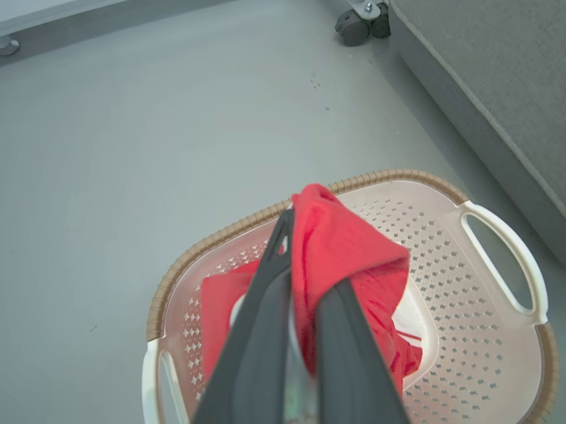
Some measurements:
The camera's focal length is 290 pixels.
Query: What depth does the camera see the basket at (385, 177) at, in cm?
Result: 26.6
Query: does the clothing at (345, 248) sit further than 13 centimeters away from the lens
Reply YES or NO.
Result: NO.
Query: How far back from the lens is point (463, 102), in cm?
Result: 37.3
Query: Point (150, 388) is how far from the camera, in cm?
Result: 18.7
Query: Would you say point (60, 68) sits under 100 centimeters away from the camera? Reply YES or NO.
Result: YES.
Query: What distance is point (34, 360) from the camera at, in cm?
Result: 34.0
